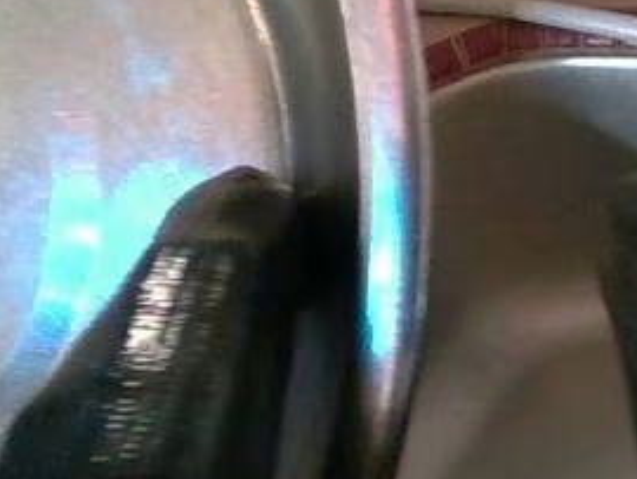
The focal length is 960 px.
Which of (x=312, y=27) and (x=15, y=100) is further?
(x=15, y=100)

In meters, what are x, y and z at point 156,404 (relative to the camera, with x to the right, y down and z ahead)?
(-0.011, 0.011, 0.065)

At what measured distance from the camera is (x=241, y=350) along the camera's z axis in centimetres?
7.0

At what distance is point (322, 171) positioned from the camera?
98mm

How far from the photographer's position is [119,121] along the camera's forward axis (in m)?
0.12

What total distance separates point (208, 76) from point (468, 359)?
35.5 centimetres

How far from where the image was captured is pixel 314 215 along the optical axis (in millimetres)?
94

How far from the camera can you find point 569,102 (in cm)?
38.9

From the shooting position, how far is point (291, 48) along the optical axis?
0.341 ft

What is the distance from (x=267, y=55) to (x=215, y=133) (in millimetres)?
12

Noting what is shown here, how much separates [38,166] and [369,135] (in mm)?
62

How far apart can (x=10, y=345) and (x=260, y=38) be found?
0.181 ft

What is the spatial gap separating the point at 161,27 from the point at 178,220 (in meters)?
0.05

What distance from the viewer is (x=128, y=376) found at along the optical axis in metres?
0.07

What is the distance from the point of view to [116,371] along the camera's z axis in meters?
0.07

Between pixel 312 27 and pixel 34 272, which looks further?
pixel 34 272

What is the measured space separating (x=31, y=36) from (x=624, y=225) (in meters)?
0.08

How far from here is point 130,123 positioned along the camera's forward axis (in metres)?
0.12

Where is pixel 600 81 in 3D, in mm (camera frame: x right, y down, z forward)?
(115, -65, 375)

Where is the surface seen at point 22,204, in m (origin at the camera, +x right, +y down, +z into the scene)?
(-0.039, -0.005, 0.128)
